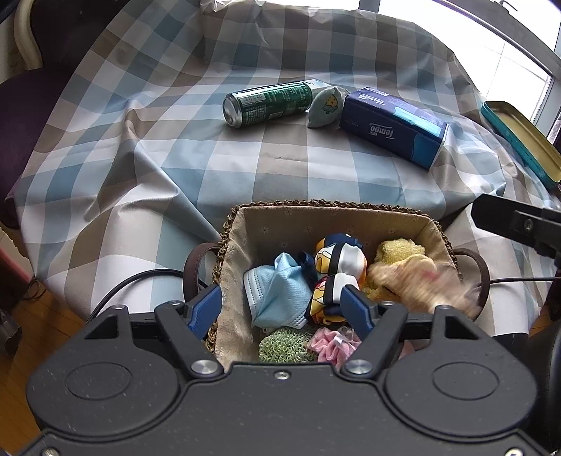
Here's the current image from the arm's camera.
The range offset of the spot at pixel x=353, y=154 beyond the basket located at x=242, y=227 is 9.1 cm.
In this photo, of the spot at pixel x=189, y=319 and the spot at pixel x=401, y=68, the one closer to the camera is the spot at pixel x=189, y=319.
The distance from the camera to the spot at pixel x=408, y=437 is 3.5 cm.
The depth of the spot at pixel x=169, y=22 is 44.7 cm.
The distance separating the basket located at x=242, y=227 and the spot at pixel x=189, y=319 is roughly 15.7 cm.
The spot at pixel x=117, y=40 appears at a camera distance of 38.4 cm.
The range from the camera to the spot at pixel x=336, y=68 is 57.8 cm.
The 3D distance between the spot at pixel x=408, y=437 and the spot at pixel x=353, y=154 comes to 34.6 cm.
